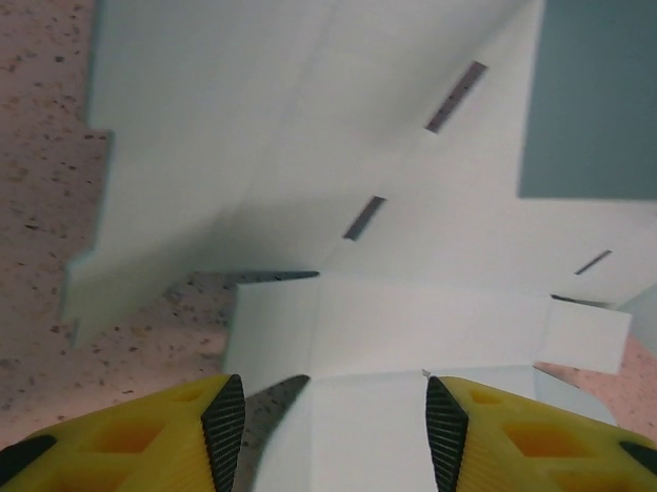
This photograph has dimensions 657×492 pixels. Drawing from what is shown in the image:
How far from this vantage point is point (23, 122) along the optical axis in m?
0.151

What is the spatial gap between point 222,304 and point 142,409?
0.095m

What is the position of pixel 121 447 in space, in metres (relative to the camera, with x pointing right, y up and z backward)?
(-0.035, -0.034, -0.069)

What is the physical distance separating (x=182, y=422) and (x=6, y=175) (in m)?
0.132

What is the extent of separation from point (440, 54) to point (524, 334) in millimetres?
172

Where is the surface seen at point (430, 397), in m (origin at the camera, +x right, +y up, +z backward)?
(0.022, -0.034, -0.090)

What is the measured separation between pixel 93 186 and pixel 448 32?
0.447ft

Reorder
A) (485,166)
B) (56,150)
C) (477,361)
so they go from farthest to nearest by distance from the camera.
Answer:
(477,361)
(56,150)
(485,166)

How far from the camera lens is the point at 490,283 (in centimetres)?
19.3

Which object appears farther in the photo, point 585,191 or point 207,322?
point 207,322

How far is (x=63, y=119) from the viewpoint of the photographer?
0.512 ft

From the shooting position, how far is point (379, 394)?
17.8cm

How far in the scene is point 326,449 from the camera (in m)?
0.165

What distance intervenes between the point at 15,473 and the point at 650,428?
32.0cm

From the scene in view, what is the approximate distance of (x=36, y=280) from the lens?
5.62 inches

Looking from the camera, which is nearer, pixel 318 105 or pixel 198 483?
pixel 198 483

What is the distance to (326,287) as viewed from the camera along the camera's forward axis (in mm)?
156

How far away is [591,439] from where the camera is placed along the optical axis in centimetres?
6.2

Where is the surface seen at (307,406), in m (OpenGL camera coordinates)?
(-0.008, -0.065, -0.166)

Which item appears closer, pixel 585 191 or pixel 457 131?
pixel 585 191

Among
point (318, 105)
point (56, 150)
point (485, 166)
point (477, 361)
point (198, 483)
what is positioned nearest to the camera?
point (198, 483)

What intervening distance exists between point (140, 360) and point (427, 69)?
0.447 feet

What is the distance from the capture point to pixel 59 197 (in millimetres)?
151
